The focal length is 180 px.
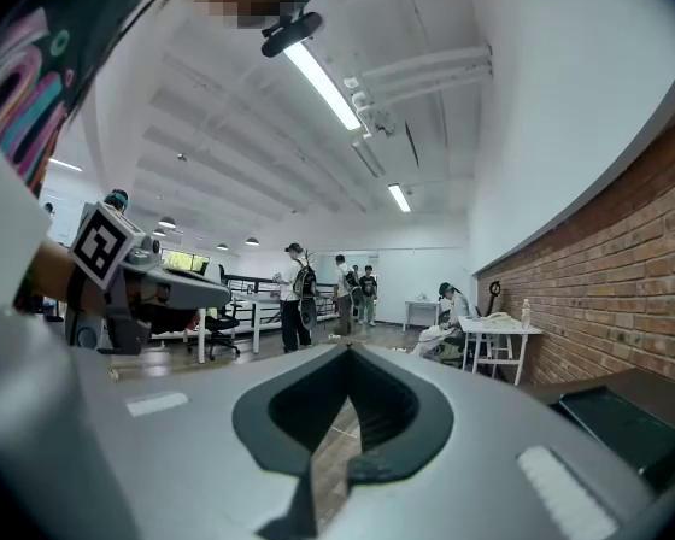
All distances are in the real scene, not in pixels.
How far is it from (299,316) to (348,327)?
4.403ft

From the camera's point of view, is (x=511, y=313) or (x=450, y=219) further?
(x=450, y=219)

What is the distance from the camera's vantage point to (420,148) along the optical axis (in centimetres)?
224.1

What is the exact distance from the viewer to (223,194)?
4284 mm

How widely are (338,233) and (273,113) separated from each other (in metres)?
3.694

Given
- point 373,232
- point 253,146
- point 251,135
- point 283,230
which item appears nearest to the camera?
point 251,135

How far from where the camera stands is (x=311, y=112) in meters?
2.031

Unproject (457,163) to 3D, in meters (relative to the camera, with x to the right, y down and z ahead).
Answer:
(1.932, -1.705, 2.288)

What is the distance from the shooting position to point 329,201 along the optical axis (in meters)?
4.991

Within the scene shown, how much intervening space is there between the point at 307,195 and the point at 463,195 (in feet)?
12.060

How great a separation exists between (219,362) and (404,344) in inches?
112.17

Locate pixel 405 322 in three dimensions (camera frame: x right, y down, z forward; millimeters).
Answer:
(1615, 1279, 4132)

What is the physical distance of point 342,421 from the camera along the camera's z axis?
3.891 ft

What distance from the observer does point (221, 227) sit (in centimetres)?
554.6

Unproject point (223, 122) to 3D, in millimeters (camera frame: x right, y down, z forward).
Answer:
(-1891, -2320, 2137)

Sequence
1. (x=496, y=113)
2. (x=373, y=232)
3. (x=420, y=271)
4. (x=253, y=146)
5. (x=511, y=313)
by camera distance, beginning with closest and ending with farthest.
(x=496, y=113), (x=511, y=313), (x=253, y=146), (x=420, y=271), (x=373, y=232)

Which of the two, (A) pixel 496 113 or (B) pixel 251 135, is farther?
(B) pixel 251 135

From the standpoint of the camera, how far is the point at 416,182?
3117 mm

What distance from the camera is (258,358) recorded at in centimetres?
220.4

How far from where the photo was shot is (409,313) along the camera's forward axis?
423.5cm

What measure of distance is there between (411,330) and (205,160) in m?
5.817

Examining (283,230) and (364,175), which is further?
(283,230)

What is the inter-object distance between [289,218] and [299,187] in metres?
1.836
